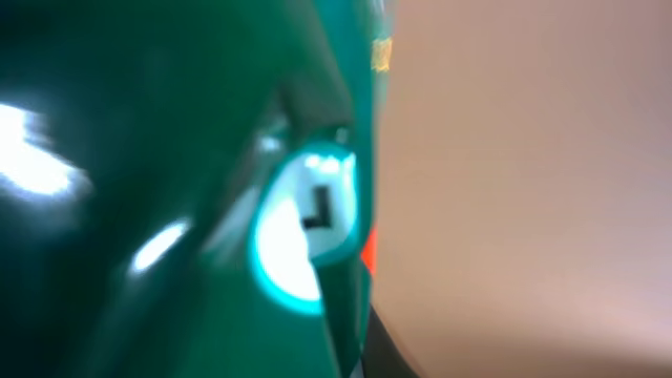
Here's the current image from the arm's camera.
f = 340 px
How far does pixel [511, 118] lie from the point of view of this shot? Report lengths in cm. 59.8 cm
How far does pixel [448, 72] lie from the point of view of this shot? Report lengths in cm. 58.2 cm
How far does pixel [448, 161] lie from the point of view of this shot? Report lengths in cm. 66.2 cm
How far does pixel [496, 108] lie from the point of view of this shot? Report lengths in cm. 59.5 cm
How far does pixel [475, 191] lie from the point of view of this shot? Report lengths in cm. 68.2 cm
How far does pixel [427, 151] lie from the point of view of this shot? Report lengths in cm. 66.1 cm
